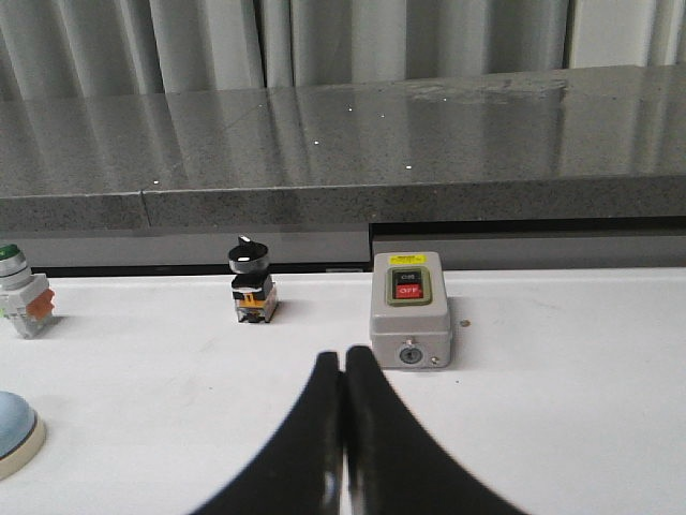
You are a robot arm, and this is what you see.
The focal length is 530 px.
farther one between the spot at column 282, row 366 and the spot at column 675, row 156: spot at column 675, row 156
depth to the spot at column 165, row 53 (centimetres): 109.7
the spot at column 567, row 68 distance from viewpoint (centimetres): 106.6
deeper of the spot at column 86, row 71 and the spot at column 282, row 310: spot at column 86, row 71
